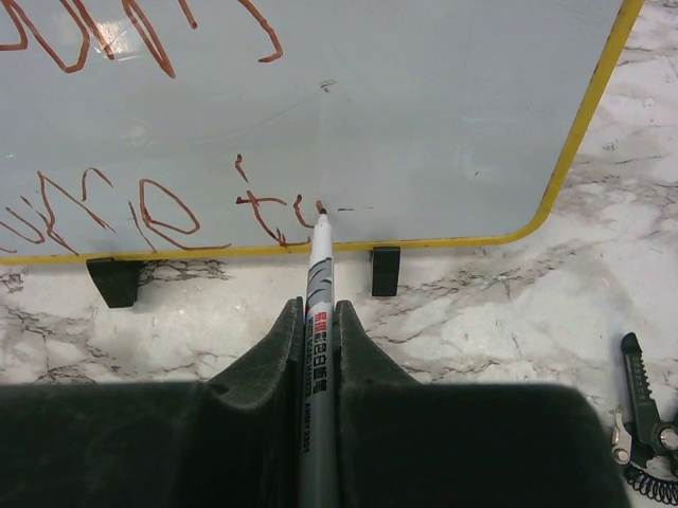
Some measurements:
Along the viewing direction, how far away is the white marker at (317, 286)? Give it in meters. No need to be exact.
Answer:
Maybe 0.15 m.
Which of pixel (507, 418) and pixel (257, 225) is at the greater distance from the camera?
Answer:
Looks like pixel (257, 225).
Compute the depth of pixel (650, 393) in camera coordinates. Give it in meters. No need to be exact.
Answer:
The camera is 0.20 m from pixel (650, 393).
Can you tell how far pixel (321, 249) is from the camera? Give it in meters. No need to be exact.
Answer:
Roughly 0.16 m from the viewpoint.
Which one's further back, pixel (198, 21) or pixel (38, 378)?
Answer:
Pixel (38, 378) is further away.
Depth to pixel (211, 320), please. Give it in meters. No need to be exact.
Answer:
It's about 0.23 m away.
